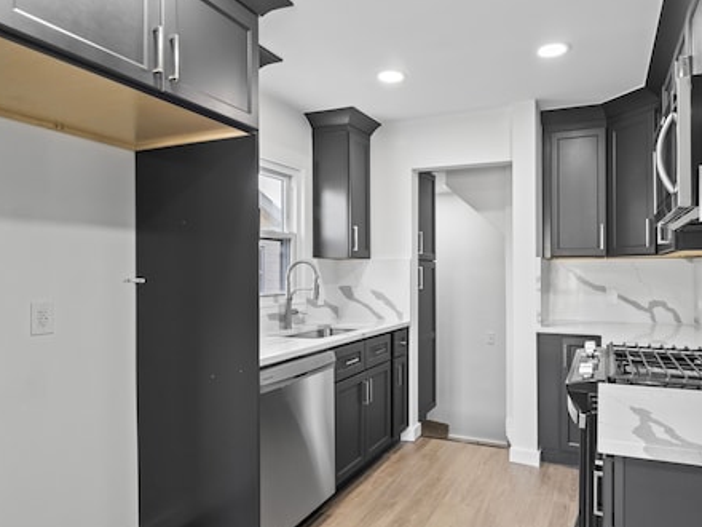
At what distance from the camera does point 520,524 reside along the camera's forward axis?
2475 millimetres

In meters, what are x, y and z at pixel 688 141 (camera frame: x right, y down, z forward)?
(0.91, -0.33, 1.28)

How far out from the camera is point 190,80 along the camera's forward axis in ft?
5.95

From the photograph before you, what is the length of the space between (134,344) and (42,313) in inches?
17.6

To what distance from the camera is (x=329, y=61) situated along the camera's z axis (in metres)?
2.82

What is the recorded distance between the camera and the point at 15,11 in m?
1.30

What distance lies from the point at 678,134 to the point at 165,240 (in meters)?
2.00

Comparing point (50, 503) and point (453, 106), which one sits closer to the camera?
point (50, 503)

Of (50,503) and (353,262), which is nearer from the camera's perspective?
(50,503)

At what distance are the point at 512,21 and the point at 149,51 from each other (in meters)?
1.56

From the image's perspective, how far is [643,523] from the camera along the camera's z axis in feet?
3.53

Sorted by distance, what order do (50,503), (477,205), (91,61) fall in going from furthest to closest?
1. (477,205)
2. (50,503)
3. (91,61)

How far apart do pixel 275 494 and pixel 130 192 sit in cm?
148

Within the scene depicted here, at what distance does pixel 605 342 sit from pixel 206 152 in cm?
221

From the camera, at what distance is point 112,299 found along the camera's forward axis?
7.67ft

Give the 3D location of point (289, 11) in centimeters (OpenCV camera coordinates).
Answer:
(-26, -110, 231)

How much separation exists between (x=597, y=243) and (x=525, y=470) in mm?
1595

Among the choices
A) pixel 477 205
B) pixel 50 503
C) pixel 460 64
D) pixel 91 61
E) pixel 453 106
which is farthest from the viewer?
pixel 477 205

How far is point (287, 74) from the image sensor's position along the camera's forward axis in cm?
302

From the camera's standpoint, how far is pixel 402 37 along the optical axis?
2.49 meters

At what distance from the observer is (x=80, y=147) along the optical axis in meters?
2.21

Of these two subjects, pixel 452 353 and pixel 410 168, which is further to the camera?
pixel 452 353

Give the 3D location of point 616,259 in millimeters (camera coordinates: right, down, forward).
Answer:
(1939, -31, 3506)
